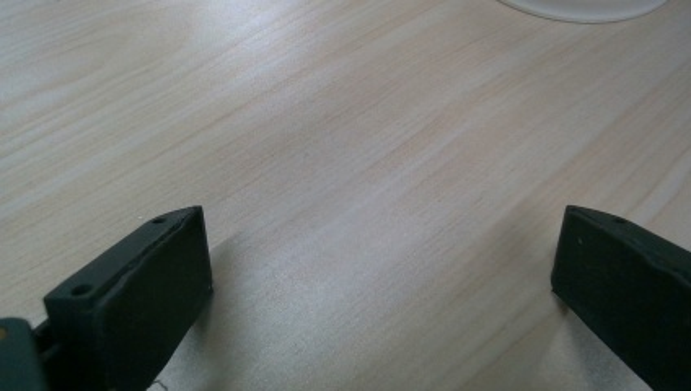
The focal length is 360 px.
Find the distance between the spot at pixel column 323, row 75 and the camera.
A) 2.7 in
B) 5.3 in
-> B
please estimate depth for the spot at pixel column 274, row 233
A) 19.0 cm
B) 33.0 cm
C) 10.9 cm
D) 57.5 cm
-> C
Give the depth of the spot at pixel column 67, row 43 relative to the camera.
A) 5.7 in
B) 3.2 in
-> A
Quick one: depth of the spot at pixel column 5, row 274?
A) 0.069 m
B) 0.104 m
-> B
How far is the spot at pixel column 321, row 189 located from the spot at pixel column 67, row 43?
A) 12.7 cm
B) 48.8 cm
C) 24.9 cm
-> A
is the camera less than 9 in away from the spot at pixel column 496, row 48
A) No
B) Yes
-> B
